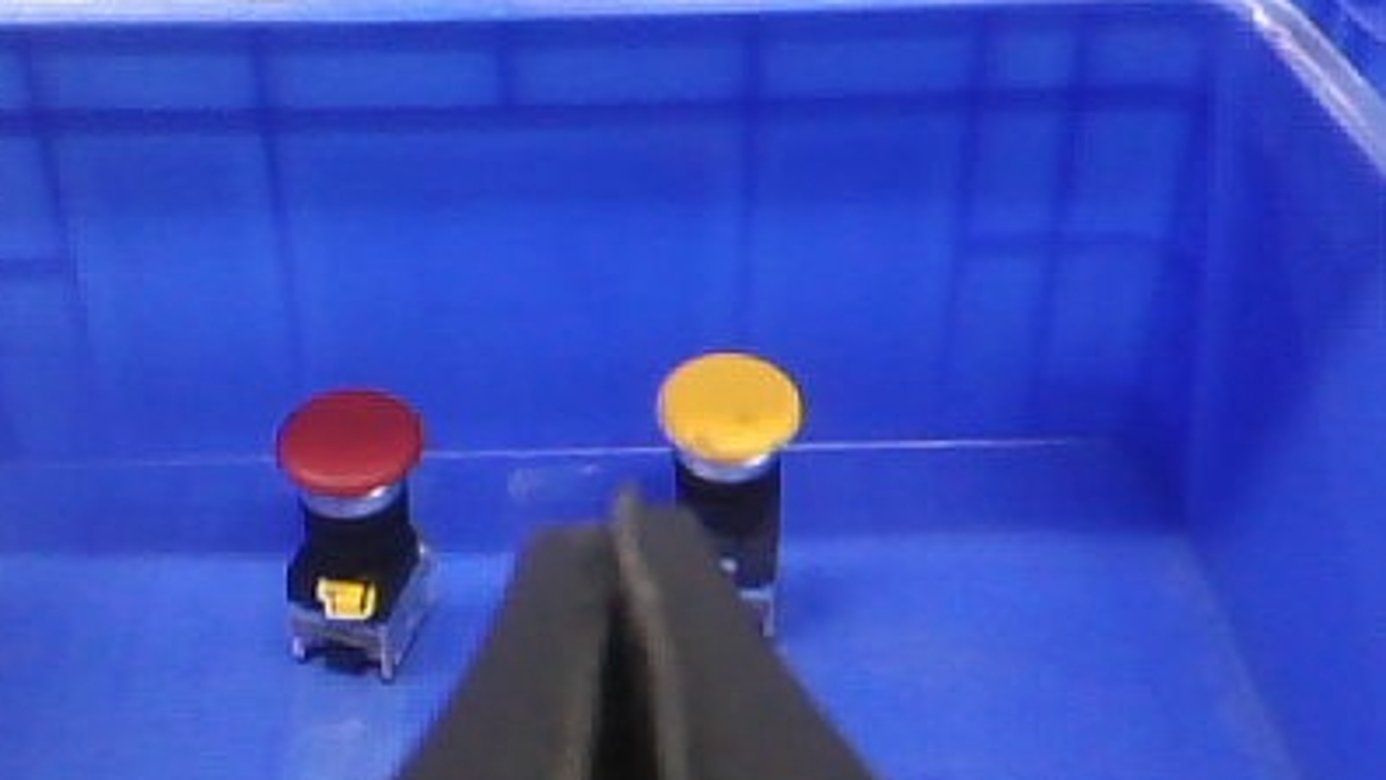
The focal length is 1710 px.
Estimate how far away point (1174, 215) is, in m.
0.49
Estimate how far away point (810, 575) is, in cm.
49.3
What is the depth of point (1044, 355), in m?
0.52
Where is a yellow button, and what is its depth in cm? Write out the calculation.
Location: (726, 400)
Endpoints: (659, 409), (799, 409)
Size in the image = 799 - 659 = 140 px
Physical size: about 3.6 cm
Depth = focal length * physical size / size in the image = 1710 * 3.6 / 140 = 44.0 cm
